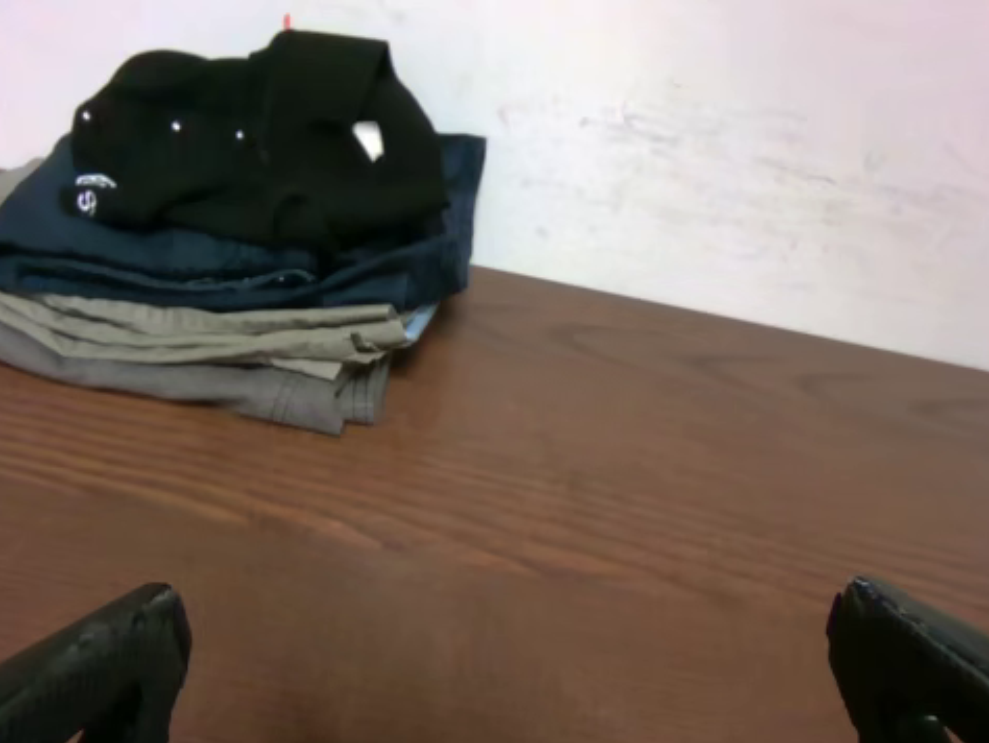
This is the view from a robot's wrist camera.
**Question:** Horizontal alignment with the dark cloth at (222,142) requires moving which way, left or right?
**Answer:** left

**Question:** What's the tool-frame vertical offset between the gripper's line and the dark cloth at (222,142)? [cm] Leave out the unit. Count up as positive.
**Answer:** 2.1

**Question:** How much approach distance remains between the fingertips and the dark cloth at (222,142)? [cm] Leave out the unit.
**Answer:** 34.9

